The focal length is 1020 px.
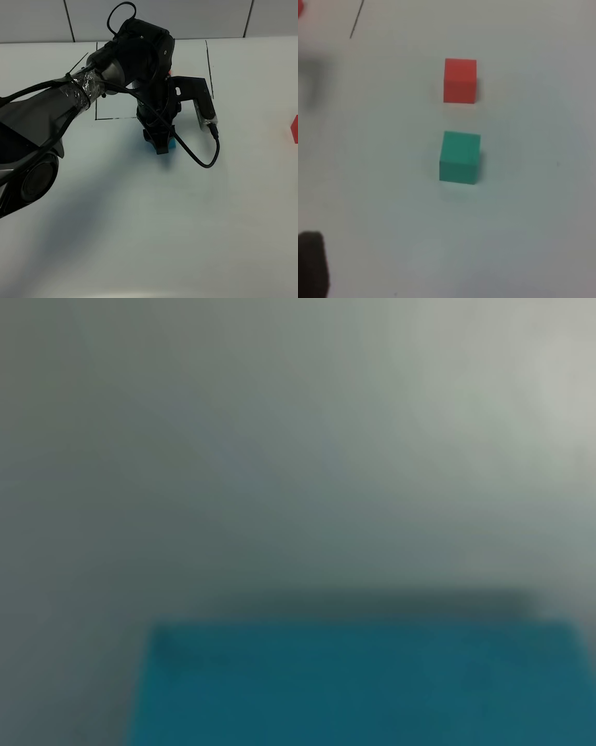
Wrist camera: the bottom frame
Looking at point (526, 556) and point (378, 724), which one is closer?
point (378, 724)

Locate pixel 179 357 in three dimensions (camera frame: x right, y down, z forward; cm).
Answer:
(-1.2, -1.7, 10.5)

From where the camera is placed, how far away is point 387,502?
110 millimetres

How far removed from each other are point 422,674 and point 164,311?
0.145ft

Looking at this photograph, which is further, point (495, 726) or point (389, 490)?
point (389, 490)

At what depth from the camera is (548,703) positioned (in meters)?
0.093

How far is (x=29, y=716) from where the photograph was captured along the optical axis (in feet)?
0.391

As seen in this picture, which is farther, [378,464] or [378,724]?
[378,464]

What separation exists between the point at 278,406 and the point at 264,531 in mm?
14

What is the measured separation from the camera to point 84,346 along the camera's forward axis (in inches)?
4.14

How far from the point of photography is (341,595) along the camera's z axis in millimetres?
113

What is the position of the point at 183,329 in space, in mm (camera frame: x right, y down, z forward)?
(-12, -19, 105)

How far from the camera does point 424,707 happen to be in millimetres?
91

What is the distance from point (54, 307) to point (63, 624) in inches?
1.38

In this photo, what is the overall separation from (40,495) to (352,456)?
1.32 inches

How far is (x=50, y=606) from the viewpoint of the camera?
4.52 inches

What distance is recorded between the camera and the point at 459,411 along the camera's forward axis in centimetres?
10.7

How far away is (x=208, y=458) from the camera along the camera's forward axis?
10.9 centimetres

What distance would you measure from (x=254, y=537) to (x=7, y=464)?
0.027m

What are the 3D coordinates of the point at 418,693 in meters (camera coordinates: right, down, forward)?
(0.011, 0.016, 0.093)
